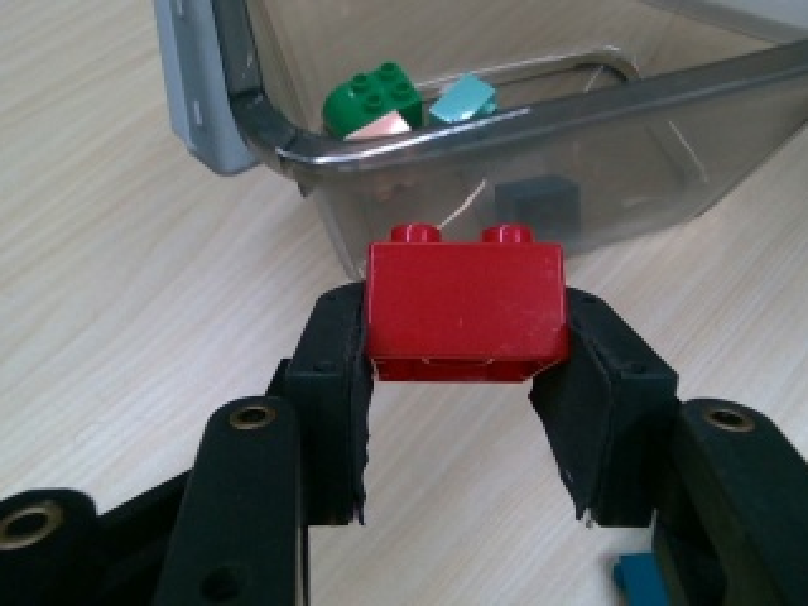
Ignore everything else; how wide is the small red two-stud plastic brick at x=465, y=316?
(a) 1.3 inches (b) 0.9 inches
Answer:
(a)
